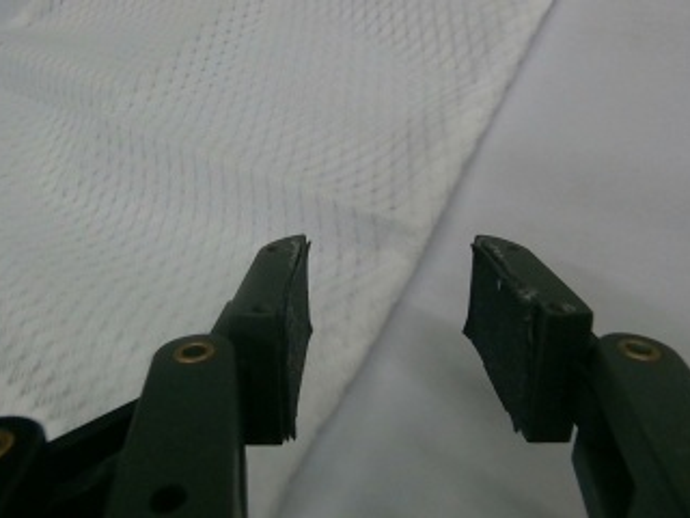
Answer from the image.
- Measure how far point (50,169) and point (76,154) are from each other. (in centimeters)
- 1.4 centimeters
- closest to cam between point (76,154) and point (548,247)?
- point (548,247)
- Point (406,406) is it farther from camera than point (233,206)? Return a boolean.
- false
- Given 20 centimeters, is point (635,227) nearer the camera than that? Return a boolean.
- true
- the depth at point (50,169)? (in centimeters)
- 22.5 centimeters
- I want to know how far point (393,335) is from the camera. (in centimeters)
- 13.5 centimeters
